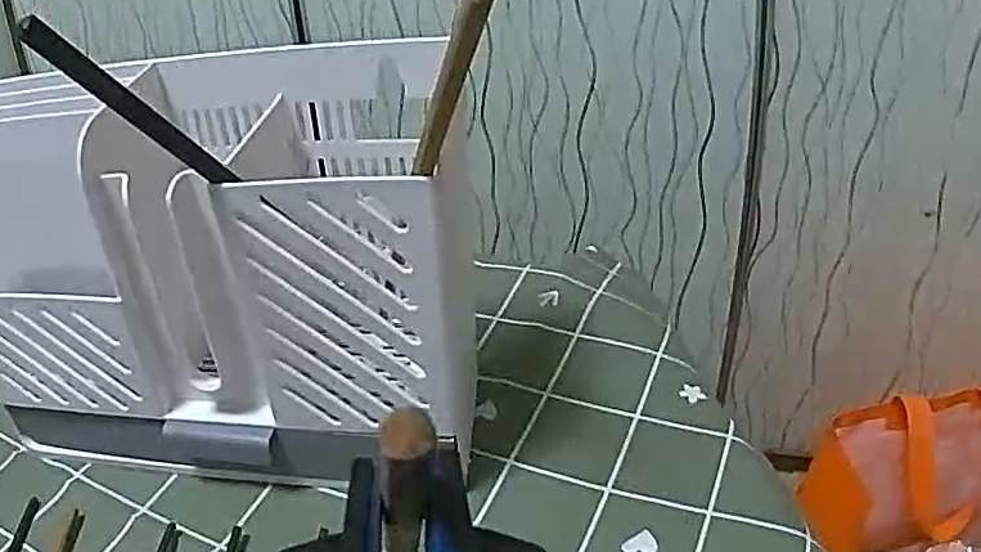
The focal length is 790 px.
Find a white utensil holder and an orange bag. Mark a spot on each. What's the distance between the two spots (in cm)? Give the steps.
White utensil holder: at (142, 310), depth ≈ 32.4 cm
Orange bag: at (899, 472), depth ≈ 54.8 cm
Gap across the image ≈ 54.6 cm
Depth gap = 54.8 - 32.4 = 22.4 cm
Total distance = √(gap across the image² + depth gap²) = √(54.6² + 22.4²) = 59.0 cm
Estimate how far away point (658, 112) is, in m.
0.68
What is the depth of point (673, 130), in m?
0.68
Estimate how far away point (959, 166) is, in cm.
55.5
